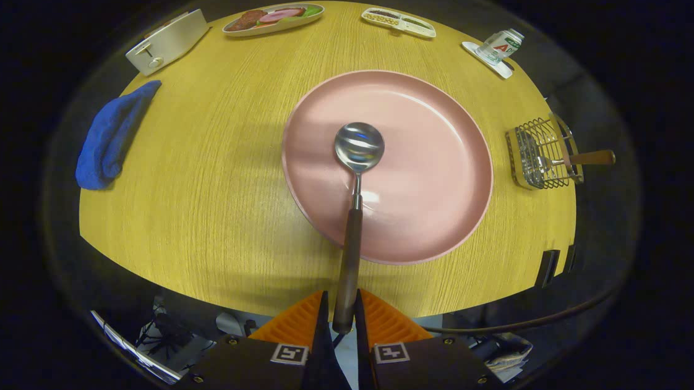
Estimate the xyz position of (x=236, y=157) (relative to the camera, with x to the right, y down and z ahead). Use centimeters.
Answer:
(-10.8, -4.4, 17.2)

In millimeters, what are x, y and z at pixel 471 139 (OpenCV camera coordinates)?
(144, -77, 190)

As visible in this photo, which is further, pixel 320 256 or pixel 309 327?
pixel 320 256

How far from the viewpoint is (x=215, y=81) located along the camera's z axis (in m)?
0.181

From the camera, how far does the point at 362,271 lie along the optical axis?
0.558 feet

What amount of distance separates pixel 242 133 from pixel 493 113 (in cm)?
37.4

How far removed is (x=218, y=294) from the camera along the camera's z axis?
0.471 ft

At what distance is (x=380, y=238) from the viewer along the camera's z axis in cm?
16.9

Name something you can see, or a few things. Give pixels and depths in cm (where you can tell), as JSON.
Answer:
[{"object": "white toaster", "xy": [167, 40]}, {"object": "pink plate", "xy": [432, 169], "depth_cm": 19.2}, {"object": "blue cloth", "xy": [111, 138]}, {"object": "small bottle", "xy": [500, 46]}, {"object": "spoon", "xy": [355, 169], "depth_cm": 17.1}, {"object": "wire cutlery holder", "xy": [539, 152]}]

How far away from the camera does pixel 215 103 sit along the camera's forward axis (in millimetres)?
177

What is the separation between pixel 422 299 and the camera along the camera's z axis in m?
0.172

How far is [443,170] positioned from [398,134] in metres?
0.064

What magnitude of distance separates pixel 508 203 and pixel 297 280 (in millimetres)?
289

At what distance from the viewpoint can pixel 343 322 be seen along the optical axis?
106 mm

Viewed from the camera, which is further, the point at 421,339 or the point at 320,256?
the point at 320,256

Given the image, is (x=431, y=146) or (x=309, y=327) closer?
(x=309, y=327)

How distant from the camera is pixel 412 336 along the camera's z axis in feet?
0.234

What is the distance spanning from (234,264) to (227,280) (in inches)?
0.89
